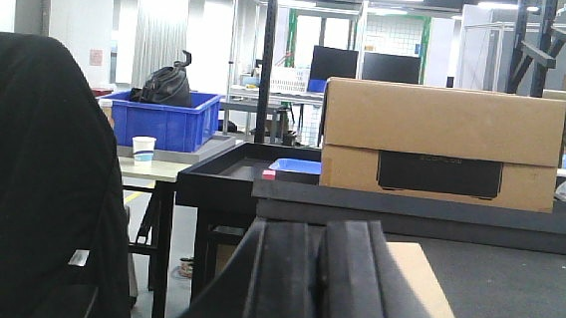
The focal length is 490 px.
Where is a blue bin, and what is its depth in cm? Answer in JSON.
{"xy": [182, 130], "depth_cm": 166.3}
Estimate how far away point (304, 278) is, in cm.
8.5
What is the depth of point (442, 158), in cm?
98.8
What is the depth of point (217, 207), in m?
1.42
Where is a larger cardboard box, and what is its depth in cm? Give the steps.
Location: (481, 148)
Opposite edges: (323, 129), (559, 156)
Size in the image = sqrt((559 - 323)^2 + (156 - 129)^2) = 238 px
True size: about 46.6 cm
Depth = focal length * true size / size in the image = 490 * 46.6 / 238 = 95.9 cm
